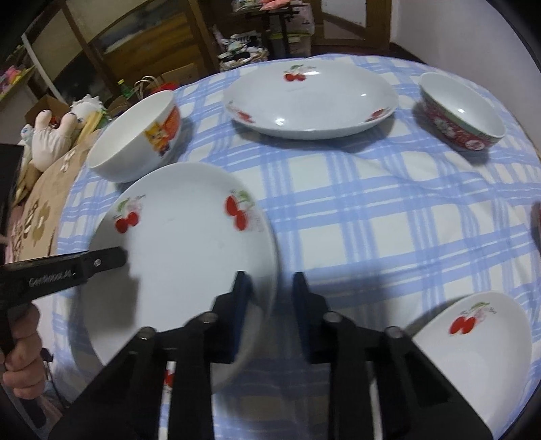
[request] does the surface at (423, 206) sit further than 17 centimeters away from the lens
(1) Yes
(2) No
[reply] (2)
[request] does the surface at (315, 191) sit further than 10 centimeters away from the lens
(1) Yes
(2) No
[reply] (1)
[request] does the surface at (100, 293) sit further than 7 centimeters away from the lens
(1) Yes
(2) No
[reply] (1)
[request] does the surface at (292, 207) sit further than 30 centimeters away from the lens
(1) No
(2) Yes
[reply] (1)
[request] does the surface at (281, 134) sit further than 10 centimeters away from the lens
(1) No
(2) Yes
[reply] (2)
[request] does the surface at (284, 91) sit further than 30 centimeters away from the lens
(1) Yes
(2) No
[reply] (2)
